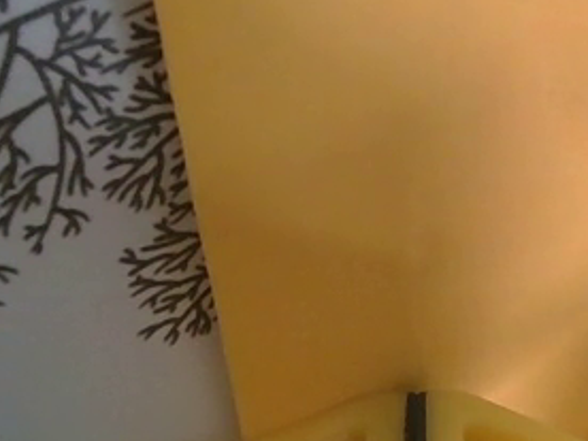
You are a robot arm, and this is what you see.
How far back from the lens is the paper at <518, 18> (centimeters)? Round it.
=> 8 centimeters
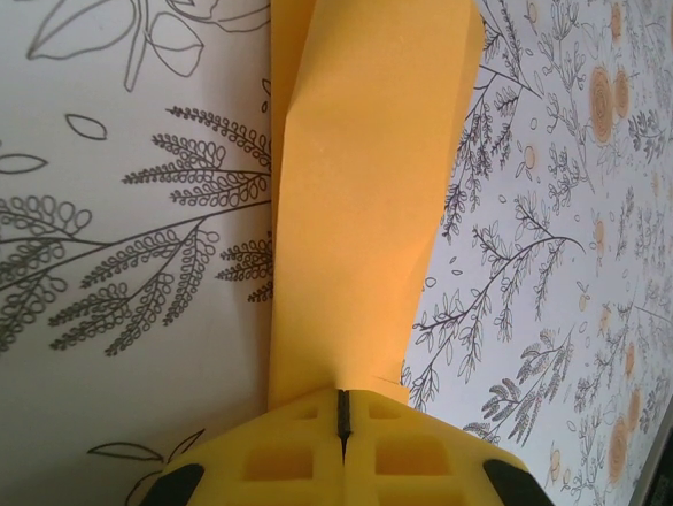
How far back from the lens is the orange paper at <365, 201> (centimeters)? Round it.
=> 9 centimeters
